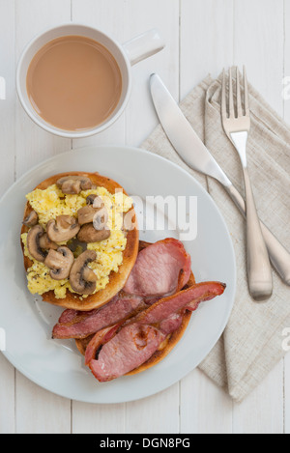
the sliced mushroom located at x=83, y=273 len: 0.035 m
the silver fork located at x=252, y=221 maximum length: 0.206 m
the bagel half located at x=113, y=275 span across: 0.094 m
